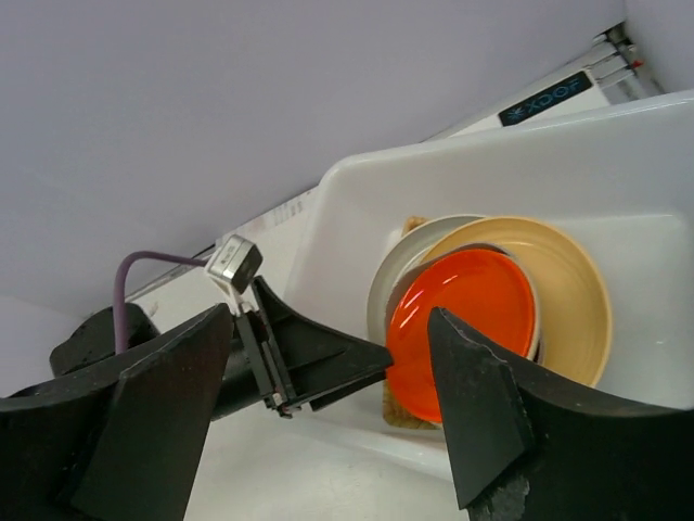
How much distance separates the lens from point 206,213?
774 millimetres

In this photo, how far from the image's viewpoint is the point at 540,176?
1.353ft

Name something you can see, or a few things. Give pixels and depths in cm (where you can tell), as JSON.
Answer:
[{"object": "woven mat", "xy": [398, 409]}, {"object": "cream plate", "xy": [575, 282], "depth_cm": 34.0}, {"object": "glossy orange plate", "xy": [461, 315]}]

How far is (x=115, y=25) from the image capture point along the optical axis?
18.94 inches

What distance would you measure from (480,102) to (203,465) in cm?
66.2

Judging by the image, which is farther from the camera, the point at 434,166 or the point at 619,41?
the point at 619,41

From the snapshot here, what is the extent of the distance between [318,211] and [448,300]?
0.190m

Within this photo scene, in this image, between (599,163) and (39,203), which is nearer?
(599,163)

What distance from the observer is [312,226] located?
1.597ft

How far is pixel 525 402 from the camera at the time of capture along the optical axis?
0.072 metres

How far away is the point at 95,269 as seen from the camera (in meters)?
0.877

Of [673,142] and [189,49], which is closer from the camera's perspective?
[673,142]

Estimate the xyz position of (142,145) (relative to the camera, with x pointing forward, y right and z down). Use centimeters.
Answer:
(62.8, -30.5, -18.0)

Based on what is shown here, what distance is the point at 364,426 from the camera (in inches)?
17.25

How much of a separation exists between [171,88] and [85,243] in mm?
413

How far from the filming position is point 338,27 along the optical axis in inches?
19.97

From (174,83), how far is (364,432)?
1.603 feet

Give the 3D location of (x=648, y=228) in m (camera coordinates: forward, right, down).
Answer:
(0.399, 0.286, -0.037)
